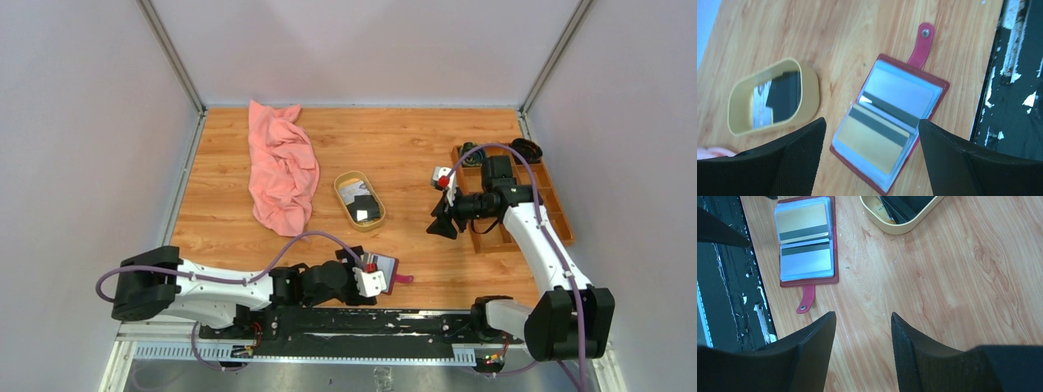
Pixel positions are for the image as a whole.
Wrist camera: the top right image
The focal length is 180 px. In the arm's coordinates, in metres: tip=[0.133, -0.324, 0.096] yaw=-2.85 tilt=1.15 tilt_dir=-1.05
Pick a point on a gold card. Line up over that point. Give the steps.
Gold card: at (870, 139)
Where the gripper would land: (898, 127)
Gap right in the image ≈ -0.033 m
Gap up in the image ≈ -0.014 m
Image right, in the arm's axes = (cos(yaw), sin(yaw)) = (cos(-2.85), sin(-2.85)) = (-0.958, -0.287)
Image up, in the arm's axes = (-sin(yaw), cos(yaw)) = (0.287, -0.958)
Move = gap right × image right + gap up × image up = -0.033 × (-0.958, -0.287) + (-0.014) × (0.287, -0.958) = (0.028, 0.023) m
Goal = tip + move = (0.133, -0.324) + (0.028, 0.023) = (0.161, -0.301) m
Length of the move = √(0.028² + 0.023²) = 0.036 m
Lined up to begin with (within 0.02 m)? 0.036 ≥ 0.02, so no
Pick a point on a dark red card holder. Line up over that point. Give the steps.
Dark red card holder: at (933, 81)
Where the gripper would land: (898, 127)
Gap right in the image ≈ 0.041 m
Gap up in the image ≈ 0.053 m
Image right, in the arm's axes = (cos(yaw), sin(yaw)) = (cos(-2.85), sin(-2.85)) = (-0.958, -0.287)
Image up, in the arm's axes = (-sin(yaw), cos(yaw)) = (0.287, -0.958)
Move = gap right × image right + gap up × image up = 0.041 × (-0.958, -0.287) + 0.053 × (0.287, -0.958) = (-0.024, -0.063) m
Goal = tip + move = (0.133, -0.324) + (-0.024, -0.063) = (0.109, -0.387) m
Length of the move = √((-0.024)² + (-0.063)²) = 0.067 m
Lined up to begin with (within 0.02 m)? 0.067 ≥ 0.02, so no
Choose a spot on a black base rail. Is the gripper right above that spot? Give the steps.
Black base rail: at (1011, 81)
Where the gripper would land: (898, 127)
Gap right in the image ≈ 0.118 m
Gap up in the image ≈ 0.047 m
Image right, in the arm's axes = (cos(yaw), sin(yaw)) = (cos(-2.85), sin(-2.85)) = (-0.958, -0.287)
Image up, in the arm's axes = (-sin(yaw), cos(yaw)) = (0.287, -0.958)
Move = gap right × image right + gap up × image up = 0.118 × (-0.958, -0.287) + 0.047 × (0.287, -0.958) = (-0.100, -0.079) m
Goal = tip + move = (0.133, -0.324) + (-0.100, -0.079) = (0.033, -0.403) m
Length of the move = √((-0.100)² + (-0.079)²) = 0.127 m
Lined up (within 0.02 m)? 0.127 ≥ 0.02, so no
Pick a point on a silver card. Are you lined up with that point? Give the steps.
Silver card: at (898, 91)
Where the gripper would land: (898, 127)
Gap right in the image ≈ 0.000 m
Gap up in the image ≈ 0.044 m
Image right, in the arm's axes = (cos(yaw), sin(yaw)) = (cos(-2.85), sin(-2.85)) = (-0.958, -0.287)
Image up, in the arm's axes = (-sin(yaw), cos(yaw)) = (0.287, -0.958)
Move = gap right × image right + gap up × image up = 0.000 × (-0.958, -0.287) + 0.044 × (0.287, -0.958) = (0.013, -0.042) m
Goal = tip + move = (0.133, -0.324) + (0.013, -0.042) = (0.146, -0.366) m
Length of the move = √(0.013² + (-0.042)²) = 0.044 m
Lined up (within 0.02 m)? 0.044 ≥ 0.02, so no
